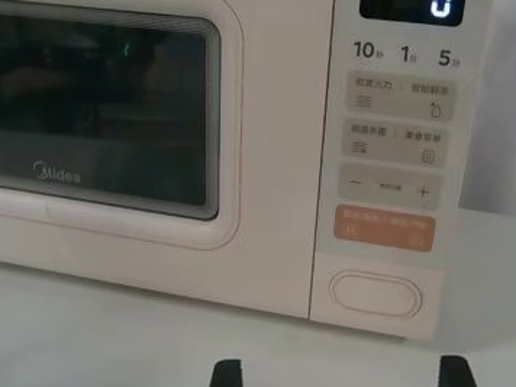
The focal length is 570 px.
Operator: Work out how long the plain pill-shaped button at (377, 292) is. Give it in cm.
Robot: around 5.6 cm
Operator: distance camera the plain pill-shaped button at (377, 292)
Give it in cm.
Robot: around 35.6 cm
